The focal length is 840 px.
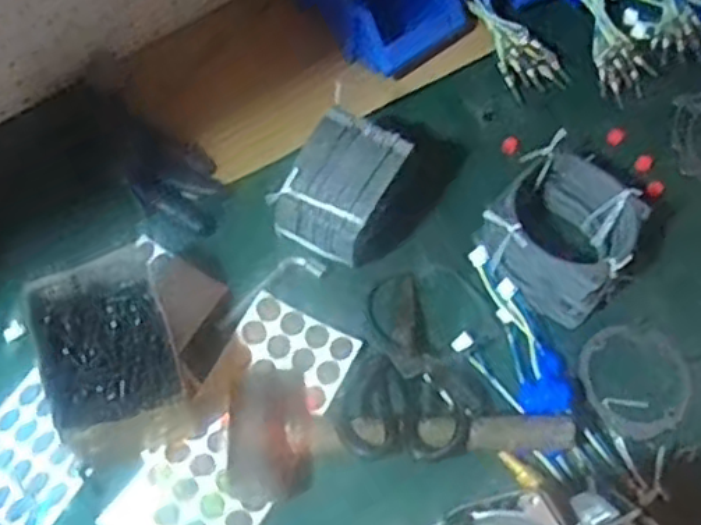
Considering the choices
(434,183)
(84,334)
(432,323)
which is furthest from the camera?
(434,183)

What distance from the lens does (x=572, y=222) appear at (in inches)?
31.61

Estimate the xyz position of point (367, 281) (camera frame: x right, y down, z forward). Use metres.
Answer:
(0.015, 0.018, 0.764)

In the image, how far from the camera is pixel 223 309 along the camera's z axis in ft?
2.46

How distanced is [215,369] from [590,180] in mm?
381

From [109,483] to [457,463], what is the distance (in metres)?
0.28

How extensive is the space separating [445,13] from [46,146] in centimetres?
41.7

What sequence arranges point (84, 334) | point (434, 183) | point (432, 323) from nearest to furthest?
point (84, 334) < point (432, 323) < point (434, 183)

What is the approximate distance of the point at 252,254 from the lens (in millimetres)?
772

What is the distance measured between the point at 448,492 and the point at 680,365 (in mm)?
246

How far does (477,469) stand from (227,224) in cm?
31.5

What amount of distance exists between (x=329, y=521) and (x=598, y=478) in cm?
22.6

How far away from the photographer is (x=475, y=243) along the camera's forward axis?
774 mm

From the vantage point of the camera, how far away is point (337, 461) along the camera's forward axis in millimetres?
682

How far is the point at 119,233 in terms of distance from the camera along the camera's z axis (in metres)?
0.76

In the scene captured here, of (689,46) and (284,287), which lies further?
(689,46)

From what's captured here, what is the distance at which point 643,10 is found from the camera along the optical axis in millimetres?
925

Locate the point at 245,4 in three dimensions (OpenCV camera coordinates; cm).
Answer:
(-11.0, -27.1, 87.6)

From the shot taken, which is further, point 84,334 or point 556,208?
point 556,208

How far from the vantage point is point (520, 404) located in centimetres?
72.0

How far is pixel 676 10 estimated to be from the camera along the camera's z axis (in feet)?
2.98

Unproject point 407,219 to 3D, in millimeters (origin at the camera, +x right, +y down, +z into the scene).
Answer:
(55, -42, 804)

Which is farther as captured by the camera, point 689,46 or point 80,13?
point 689,46
